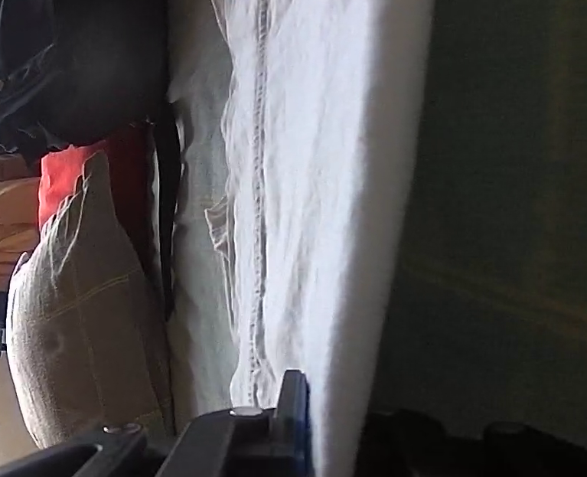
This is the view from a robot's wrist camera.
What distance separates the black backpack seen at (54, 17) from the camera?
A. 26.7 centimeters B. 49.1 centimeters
B
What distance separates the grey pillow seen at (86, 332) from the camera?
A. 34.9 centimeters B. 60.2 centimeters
B
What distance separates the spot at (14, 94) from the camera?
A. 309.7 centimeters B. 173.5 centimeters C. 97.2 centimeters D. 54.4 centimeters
D
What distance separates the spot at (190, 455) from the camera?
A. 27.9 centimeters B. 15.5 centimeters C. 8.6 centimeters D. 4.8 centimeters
C
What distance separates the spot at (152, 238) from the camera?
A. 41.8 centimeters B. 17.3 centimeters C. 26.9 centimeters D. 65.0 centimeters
D
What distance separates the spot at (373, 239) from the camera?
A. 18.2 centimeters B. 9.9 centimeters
B
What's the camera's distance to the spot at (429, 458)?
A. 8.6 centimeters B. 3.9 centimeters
A
